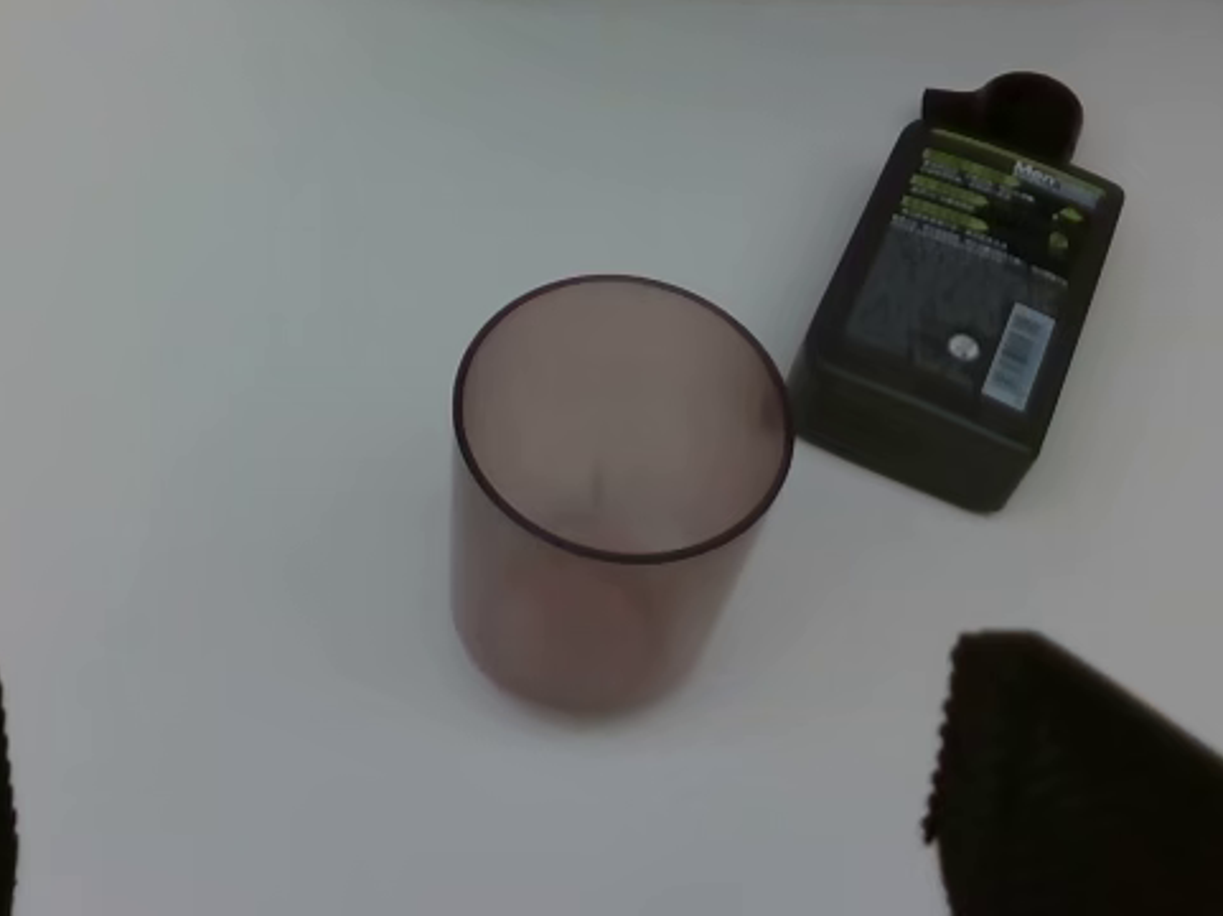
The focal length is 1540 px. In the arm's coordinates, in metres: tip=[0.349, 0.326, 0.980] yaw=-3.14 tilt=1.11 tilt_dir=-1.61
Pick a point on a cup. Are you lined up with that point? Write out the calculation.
Cup: pixel (621, 484)
Going straight down, the gripper lands: below the image
Gap right in the image ≈ 0.055 m
Gap up in the image ≈ 0.147 m
Image right, in the arm's axes = (cos(yaw), sin(yaw)) = (cos(-3.14), sin(-3.14)) = (-1.000, -0.002)
Image up, in the arm's axes = (-sin(yaw), cos(yaw)) = (0.002, -1.000)
Move = gap right × image right + gap up × image up = 0.055 × (-1.000, -0.002) + 0.147 × (0.002, -1.000) = (-0.055, -0.147) m
Goal = tip + move = (0.349, 0.326) + (-0.055, -0.147) = (0.294, 0.179) m
Distance to move = √((-0.055)² + (-0.147)²) = 0.157 m
Lined up (within 0.02 m)? 0.157 ≥ 0.02, so no
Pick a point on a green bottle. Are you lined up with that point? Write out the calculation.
Green bottle: pixel (962, 306)
Going straight down, the gripper lands: below the image
Gap right in the image ≈ 0.146 m
Gap up in the image ≈ 0.200 m
Image right, in the arm's axes = (cos(yaw), sin(yaw)) = (cos(-3.14), sin(-3.14)) = (-1.000, -0.002)
Image up, in the arm's axes = (-sin(yaw), cos(yaw)) = (0.002, -1.000)
Move = gap right × image right + gap up × image up = 0.146 × (-1.000, -0.002) + 0.200 × (0.002, -1.000) = (-0.146, -0.200) m
Goal = tip + move = (0.349, 0.326) + (-0.146, -0.200) = (0.203, 0.126) m
Distance to move = √((-0.146)² + (-0.200)²) = 0.248 m
Lined up (within 0.02 m)? 0.248 ≥ 0.02, so no
